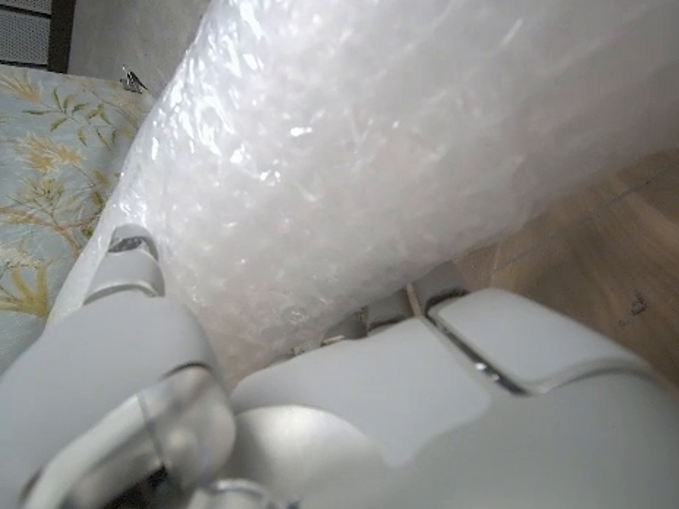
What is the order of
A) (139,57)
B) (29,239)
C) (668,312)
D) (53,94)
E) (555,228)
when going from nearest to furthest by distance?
(668,312) → (29,239) → (555,228) → (53,94) → (139,57)

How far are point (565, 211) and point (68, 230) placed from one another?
777mm

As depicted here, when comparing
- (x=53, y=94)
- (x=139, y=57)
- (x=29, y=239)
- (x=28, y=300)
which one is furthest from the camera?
(x=139, y=57)

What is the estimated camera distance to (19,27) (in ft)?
3.442

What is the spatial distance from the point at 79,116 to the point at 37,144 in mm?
141

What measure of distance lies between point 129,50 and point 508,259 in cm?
132.2

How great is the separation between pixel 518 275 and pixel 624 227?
11.0 cm

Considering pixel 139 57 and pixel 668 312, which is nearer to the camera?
pixel 668 312

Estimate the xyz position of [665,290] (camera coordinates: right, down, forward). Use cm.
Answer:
(21.8, 2.3, 26.5)

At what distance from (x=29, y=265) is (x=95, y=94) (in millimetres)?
497

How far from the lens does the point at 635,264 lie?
0.317 meters

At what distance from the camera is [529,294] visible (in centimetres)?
39.5

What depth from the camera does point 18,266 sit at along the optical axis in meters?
0.376

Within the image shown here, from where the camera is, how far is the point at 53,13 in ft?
3.627

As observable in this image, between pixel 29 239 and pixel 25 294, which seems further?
pixel 29 239

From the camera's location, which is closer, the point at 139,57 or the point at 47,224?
the point at 47,224

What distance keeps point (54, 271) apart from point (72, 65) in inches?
53.26

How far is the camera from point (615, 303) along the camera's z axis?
288 millimetres

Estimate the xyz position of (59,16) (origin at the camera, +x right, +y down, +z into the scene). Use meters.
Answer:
(-1.097, -0.859, 1.125)

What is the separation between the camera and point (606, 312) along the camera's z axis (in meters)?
0.284

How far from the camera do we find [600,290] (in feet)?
1.031

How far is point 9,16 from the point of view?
1009mm

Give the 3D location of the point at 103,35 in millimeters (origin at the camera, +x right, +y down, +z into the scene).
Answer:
(-897, -765, 1115)
